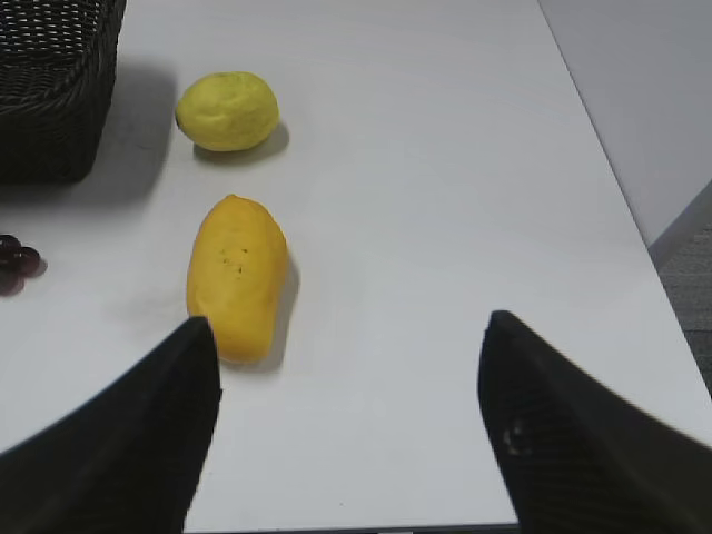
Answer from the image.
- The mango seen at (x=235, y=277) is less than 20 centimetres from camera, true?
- Nope.
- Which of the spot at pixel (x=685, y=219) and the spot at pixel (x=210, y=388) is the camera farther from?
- The spot at pixel (x=685, y=219).
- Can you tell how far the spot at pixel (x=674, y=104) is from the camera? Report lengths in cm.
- 40 centimetres.
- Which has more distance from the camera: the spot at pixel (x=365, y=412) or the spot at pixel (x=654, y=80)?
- The spot at pixel (x=654, y=80).
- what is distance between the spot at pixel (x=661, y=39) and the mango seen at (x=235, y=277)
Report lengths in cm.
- 36 centimetres.
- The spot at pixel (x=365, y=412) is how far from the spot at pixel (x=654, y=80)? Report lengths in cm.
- 33 centimetres.
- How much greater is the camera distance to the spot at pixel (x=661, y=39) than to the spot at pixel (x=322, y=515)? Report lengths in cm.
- 12 centimetres.
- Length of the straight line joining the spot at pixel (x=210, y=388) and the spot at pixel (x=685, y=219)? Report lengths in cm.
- 39 centimetres.
